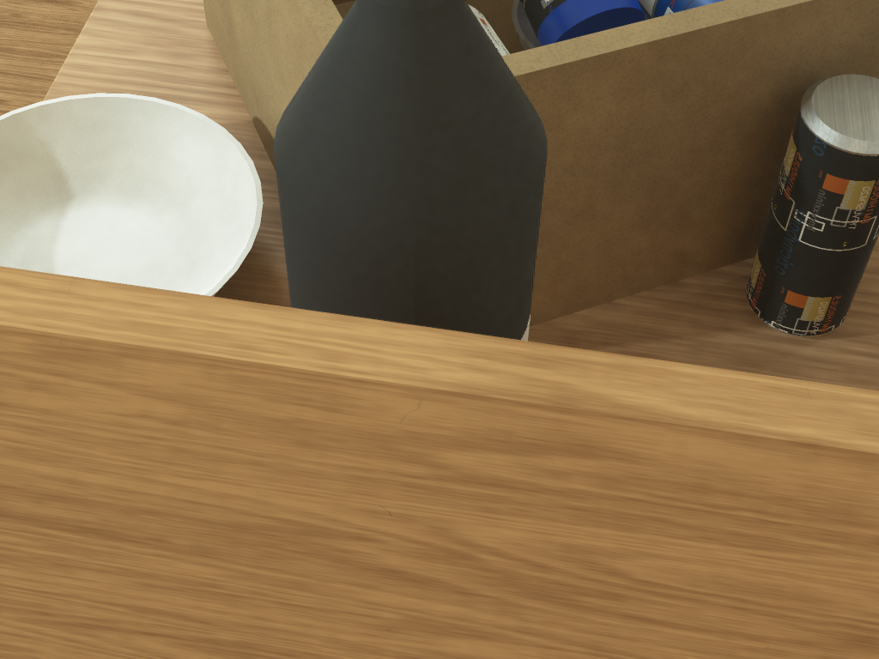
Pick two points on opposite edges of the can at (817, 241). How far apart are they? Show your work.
Physical span ≈ 13.7 cm
Endpoints: (790, 334), (867, 75)
Span in pixels = sqrt((867 - 790)^2 + (334 - 75)^2) = 270 px
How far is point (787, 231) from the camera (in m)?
0.628
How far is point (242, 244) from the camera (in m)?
0.668
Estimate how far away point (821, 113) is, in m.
0.584
